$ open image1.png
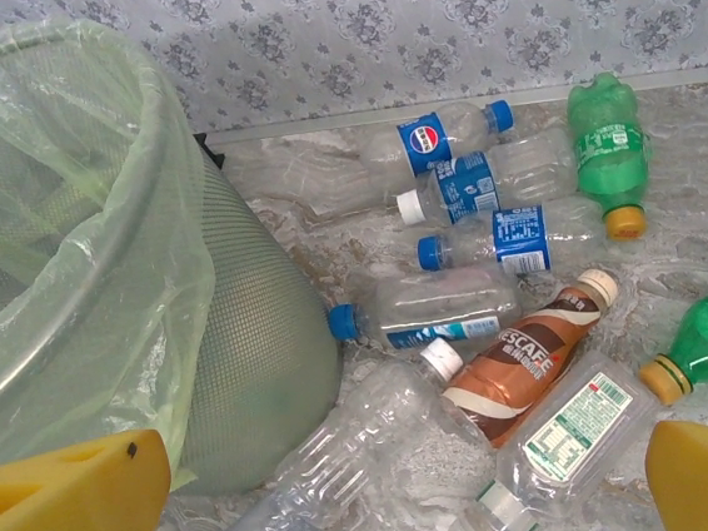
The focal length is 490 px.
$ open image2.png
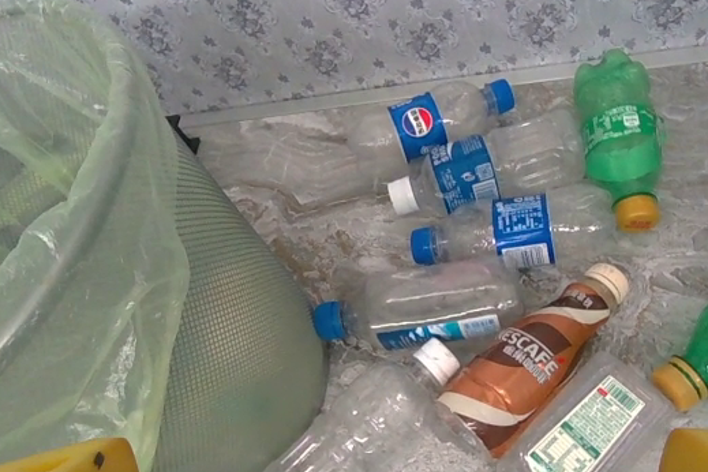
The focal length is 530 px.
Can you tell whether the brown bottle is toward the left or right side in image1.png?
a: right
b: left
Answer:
a
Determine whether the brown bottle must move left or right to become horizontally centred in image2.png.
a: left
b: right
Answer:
a
